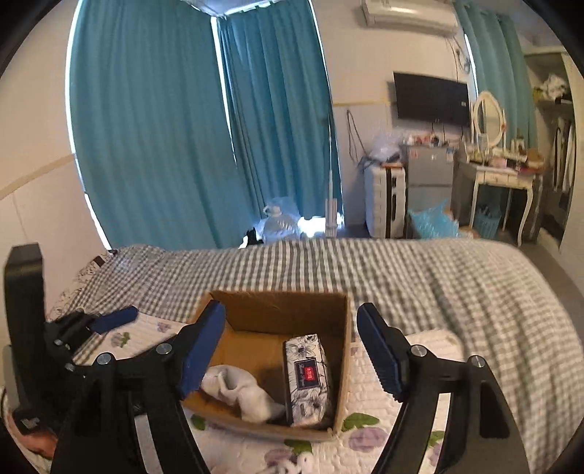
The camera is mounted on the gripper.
[request] is the camera less than 20 cm away from the grey checked bedspread @ <438, 277>
[reply] nope
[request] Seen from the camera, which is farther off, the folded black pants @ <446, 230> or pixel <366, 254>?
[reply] not visible
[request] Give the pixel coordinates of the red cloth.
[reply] no red cloth in this image
